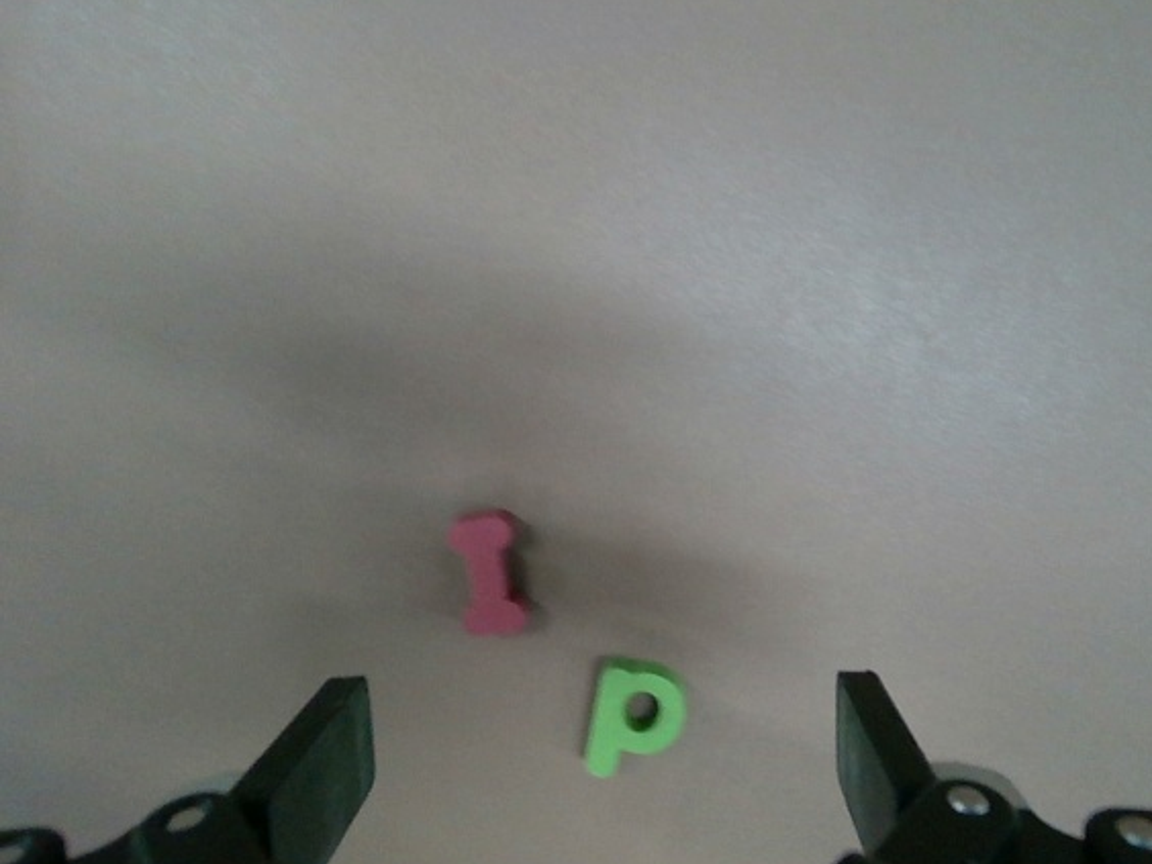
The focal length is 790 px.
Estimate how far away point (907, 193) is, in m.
0.208
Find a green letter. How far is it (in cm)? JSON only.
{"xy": [619, 732], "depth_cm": 21.5}
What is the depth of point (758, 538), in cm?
21.7
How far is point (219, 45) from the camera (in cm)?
20.2
